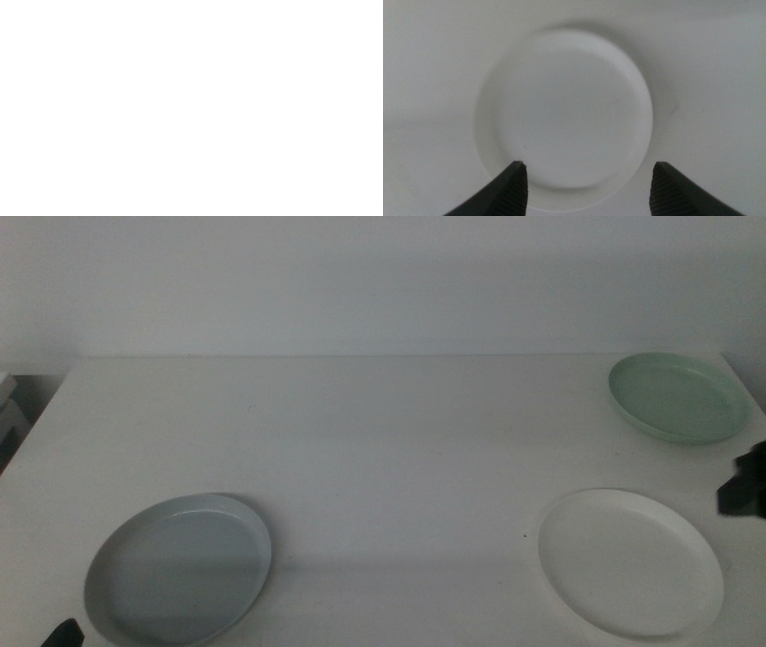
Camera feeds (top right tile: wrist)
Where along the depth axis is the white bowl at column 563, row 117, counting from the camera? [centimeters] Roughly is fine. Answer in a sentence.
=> I'd say 29 centimeters.
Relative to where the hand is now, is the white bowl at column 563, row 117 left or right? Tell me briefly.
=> Left!
